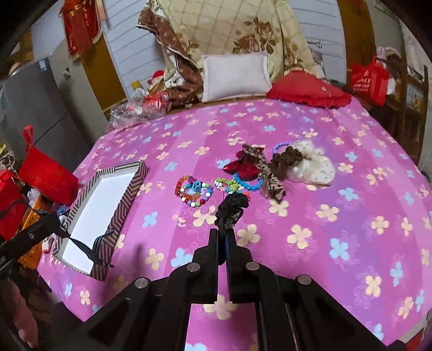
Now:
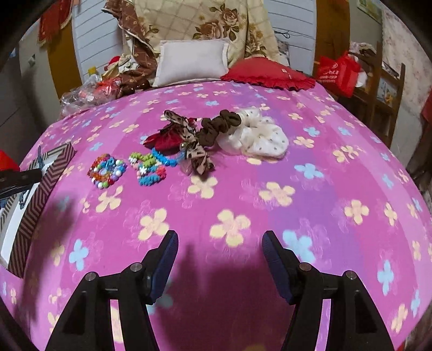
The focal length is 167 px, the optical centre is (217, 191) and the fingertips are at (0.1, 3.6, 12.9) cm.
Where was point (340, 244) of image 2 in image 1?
[366, 248]
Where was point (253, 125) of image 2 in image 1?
[309, 157]
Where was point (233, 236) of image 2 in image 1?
[301, 242]
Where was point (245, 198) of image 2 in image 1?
[307, 216]
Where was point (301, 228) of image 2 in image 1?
[342, 237]
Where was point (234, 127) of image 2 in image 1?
[298, 162]
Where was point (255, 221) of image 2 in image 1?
[314, 232]
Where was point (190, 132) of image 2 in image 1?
[264, 163]
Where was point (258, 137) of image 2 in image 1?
[314, 169]
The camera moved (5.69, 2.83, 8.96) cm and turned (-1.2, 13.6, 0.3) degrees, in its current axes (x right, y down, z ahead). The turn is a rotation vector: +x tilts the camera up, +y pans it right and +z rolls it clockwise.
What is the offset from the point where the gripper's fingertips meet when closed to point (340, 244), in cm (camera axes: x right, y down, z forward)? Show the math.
Same point in image 1: (366, 248)
Lens distortion: too large to triangulate
Estimated depth ≈ 13.9 cm
Right of the camera ≈ 13.5 cm
Down from the camera ≈ 5.8 cm
Offset = (right, down, depth) − fingertips = (13.5, 5.8, 13.9) − (0.1, 3.6, 12.9) = (13.4, 2.2, 1.0) cm
Between the fingers? no
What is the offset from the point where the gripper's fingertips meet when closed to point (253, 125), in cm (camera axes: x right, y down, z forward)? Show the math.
Same point in image 1: (309, 157)
Lens distortion: significant, but it mostly cancels in the depth
Corrected for the turn = (309, 157) rotated by (1.2, -13.6, -0.3) degrees = (263, 156)
Parallax in y = 156 − 125 = 31 px
Pixels from centre = 156 − 191 = -35 px
Depth = (focal length × move down − pixels from centre × move ahead) ÷ parallax = (167 × 2.83 − (-35) × 8.96) ÷ 31 = (472.61 − (-313.6)) ÷ 31 = 786.21 ÷ 31 = 25.4 cm
Right of the camera ≈ 6.0 cm
Down from the camera ≈ -10.9 cm
Offset = (right, down, depth) − fingertips = (6.0, -10.9, 25.4) − (0.1, 3.6, 12.9) = (5.9, -14.5, 12.5) cm
Between the fingers? no
